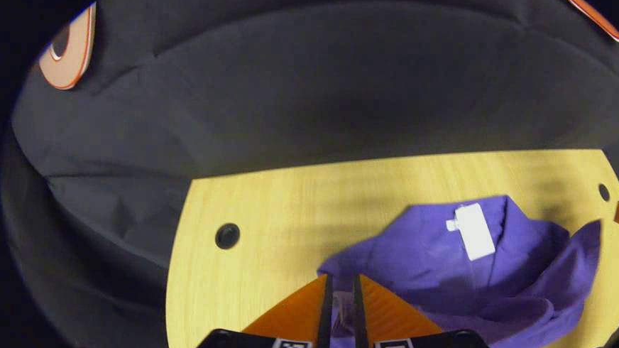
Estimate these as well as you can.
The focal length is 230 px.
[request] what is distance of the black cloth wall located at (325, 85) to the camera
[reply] 21 cm
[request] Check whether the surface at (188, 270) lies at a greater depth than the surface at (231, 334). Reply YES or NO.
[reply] YES
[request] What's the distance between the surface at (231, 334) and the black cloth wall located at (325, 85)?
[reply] 23 cm
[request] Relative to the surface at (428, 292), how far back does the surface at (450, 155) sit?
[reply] 12 cm
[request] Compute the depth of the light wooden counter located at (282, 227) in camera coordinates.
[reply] 39 cm
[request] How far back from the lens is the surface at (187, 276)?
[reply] 38 cm
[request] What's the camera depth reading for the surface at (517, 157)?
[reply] 32 cm
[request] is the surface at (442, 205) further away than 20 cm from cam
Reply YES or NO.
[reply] YES
